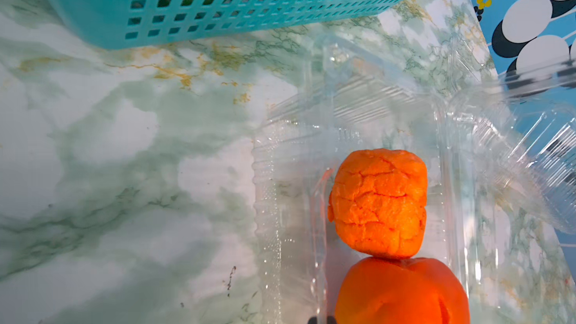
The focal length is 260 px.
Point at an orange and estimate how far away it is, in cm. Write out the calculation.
Position in the image: (378, 196)
Endpoints: (329, 199), (424, 206)
Size in pixels = sqrt((424 - 329)^2 + (206 - 199)^2) = 95 px
Physical size ≈ 5.4 cm
Distance = focal length * physical size / size in pixels = 260 * 5.4 / 95 = 14.8 cm
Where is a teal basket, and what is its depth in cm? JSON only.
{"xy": [127, 4], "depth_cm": 10.9}
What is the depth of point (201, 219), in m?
0.15
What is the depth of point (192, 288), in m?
0.14
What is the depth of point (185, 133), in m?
0.16
